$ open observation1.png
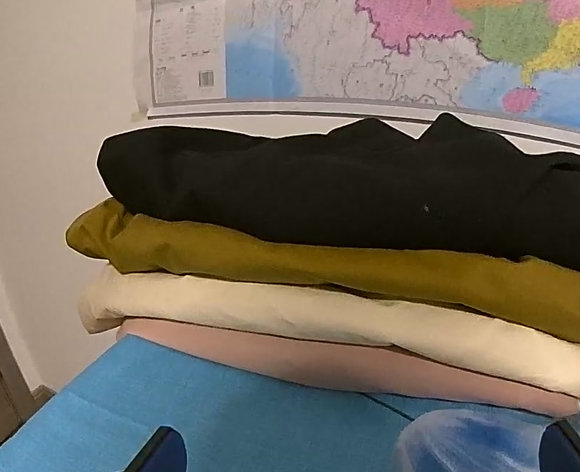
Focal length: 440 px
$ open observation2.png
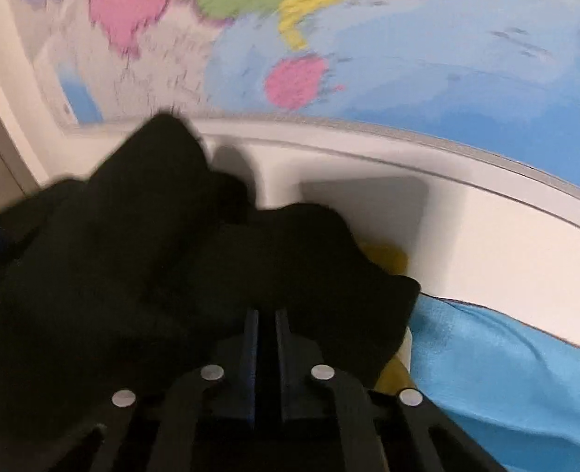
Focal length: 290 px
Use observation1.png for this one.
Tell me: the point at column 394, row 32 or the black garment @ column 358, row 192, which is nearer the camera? The black garment @ column 358, row 192.
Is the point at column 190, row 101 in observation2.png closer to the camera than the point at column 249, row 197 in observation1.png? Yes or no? Yes.
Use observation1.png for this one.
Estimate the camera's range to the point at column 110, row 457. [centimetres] 21.4 cm.
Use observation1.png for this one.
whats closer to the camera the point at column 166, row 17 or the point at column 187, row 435 The point at column 187, row 435.
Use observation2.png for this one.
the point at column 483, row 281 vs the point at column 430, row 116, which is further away The point at column 483, row 281.
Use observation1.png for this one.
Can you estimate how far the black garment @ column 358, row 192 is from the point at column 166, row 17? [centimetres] 45.9 cm.
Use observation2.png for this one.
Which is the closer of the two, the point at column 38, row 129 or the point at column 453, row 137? The point at column 453, row 137.
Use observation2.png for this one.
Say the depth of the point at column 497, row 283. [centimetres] 11.9 cm.
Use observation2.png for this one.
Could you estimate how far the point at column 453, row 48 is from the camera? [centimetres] 6.6 cm.
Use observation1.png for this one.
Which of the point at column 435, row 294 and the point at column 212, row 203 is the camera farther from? The point at column 212, row 203.
